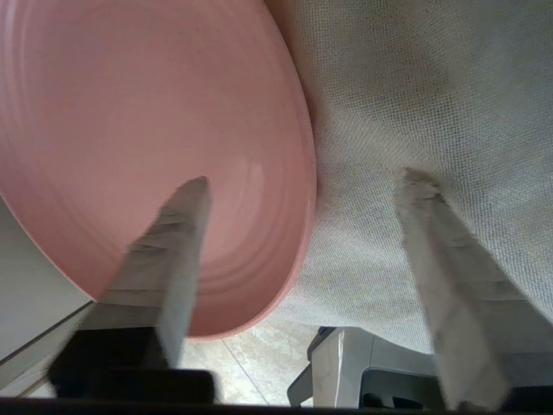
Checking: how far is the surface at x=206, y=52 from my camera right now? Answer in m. ~0.129 m.
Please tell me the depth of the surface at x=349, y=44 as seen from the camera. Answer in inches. ~4.3 in.
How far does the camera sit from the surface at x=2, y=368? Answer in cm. ~24.4 cm.
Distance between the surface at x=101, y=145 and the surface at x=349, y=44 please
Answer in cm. ~13.4 cm.
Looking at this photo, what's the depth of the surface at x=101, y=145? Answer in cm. ~18.5 cm.
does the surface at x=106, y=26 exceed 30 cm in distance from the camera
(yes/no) No.
